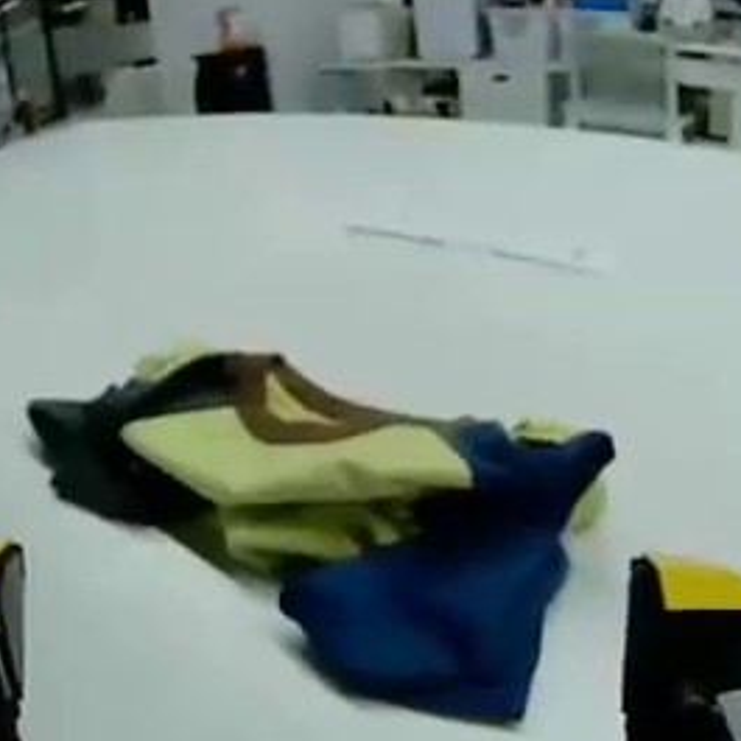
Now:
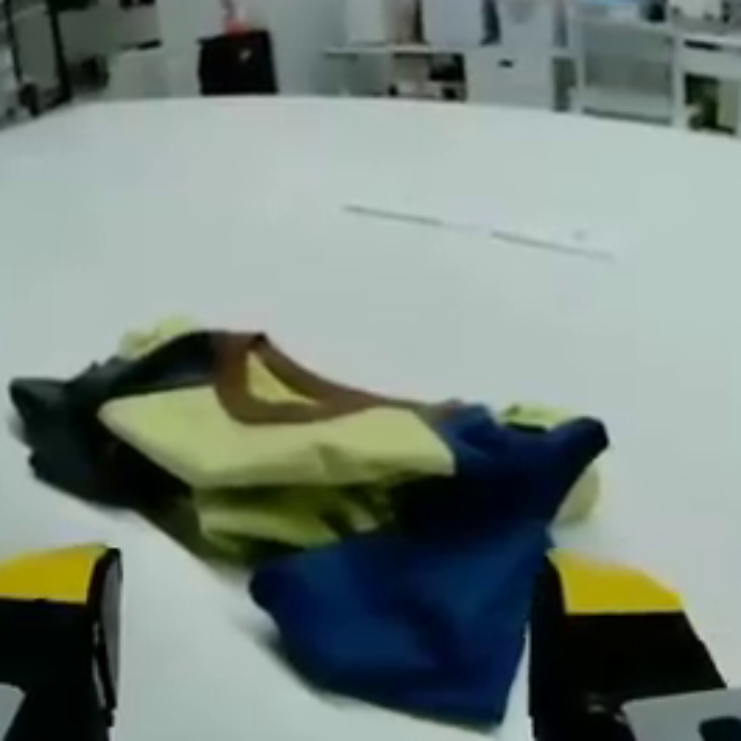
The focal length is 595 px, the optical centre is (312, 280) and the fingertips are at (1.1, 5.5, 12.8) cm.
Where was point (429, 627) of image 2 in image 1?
[451, 633]
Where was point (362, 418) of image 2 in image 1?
[380, 435]
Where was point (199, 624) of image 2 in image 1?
[228, 635]
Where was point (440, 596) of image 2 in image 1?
[461, 604]
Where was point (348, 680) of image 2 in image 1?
[375, 685]
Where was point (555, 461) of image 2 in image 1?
[566, 473]
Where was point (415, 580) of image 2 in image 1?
[437, 589]
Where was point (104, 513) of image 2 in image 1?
[127, 530]
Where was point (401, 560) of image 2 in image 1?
[423, 570]
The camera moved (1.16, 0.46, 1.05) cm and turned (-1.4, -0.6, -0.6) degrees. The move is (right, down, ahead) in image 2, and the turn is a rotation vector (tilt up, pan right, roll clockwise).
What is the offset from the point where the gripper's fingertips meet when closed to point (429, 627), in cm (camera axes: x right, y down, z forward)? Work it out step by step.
In image 1: (451, 633)
Lens distortion: too large to triangulate
Depth ≈ 18.9 cm
Right of the camera ≈ 4.3 cm
Down from the camera ≈ 12.8 cm
Offset = (right, down, depth) − fingertips = (4.3, 12.8, 18.9) − (1.1, 5.5, 12.8) = (3.2, 7.3, 6.1) cm
Between the fingers? no
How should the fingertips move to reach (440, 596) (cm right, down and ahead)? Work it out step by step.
In image 1: (461, 604)
Lens distortion: too large to triangulate
Depth ≈ 19.7 cm
Right of the camera ≈ 4.8 cm
Down from the camera ≈ 11.9 cm
Offset = (right, down, depth) − fingertips = (4.8, 11.9, 19.7) − (1.1, 5.5, 12.8) = (3.7, 6.4, 6.9) cm
Between the fingers? no
